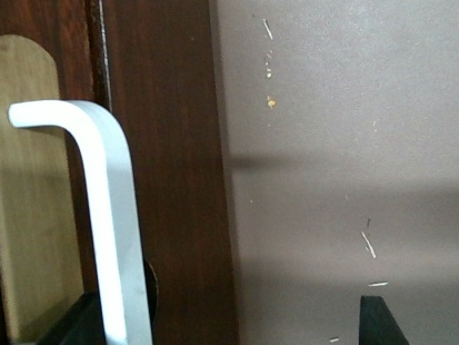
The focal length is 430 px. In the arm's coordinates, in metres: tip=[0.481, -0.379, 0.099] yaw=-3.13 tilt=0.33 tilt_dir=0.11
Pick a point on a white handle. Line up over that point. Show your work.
White handle: at (96, 130)
Going straight down, the gripper lands at: (302, 221)
Gap right in the picture ≈ -0.019 m
Gap up in the picture ≈ 0.071 m
Picture right, in the arm's axes = (cos(yaw), sin(yaw)) = (cos(-3.13), sin(-3.13)) = (-1.000, -0.012)
Picture up, in the arm's axes = (-sin(yaw), cos(yaw)) = (0.012, -1.000)
Move = gap right × picture right + gap up × picture up = -0.019 × (-1.000, -0.012) + 0.071 × (0.012, -1.000) = (0.020, -0.071) m
Goal = tip + move = (0.481, -0.379) + (0.020, -0.071) = (0.501, -0.450) m
Distance to move = √(0.020² + (-0.071)²) = 0.074 m
Lined up before moving (within 0.02 m)? 0.074 ≥ 0.02, so no
